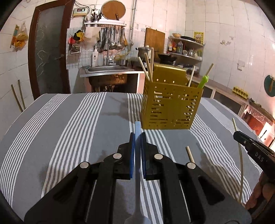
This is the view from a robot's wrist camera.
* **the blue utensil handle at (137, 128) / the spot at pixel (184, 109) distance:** 189 mm
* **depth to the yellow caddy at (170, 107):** 259 mm
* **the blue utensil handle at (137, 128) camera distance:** 127 mm
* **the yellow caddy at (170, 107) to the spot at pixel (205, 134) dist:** 150 mm
